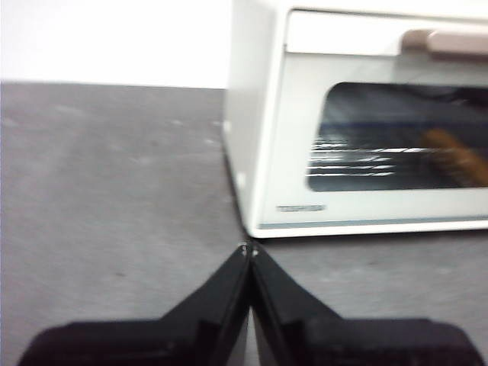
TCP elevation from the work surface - 126 mm
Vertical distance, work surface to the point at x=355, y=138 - 116 mm
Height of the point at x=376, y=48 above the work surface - 179 mm
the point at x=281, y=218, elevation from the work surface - 43 mm
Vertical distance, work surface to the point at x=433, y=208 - 48 mm
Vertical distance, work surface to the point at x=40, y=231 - 0 mm
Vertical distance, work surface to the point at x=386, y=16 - 198 mm
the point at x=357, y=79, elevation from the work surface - 159 mm
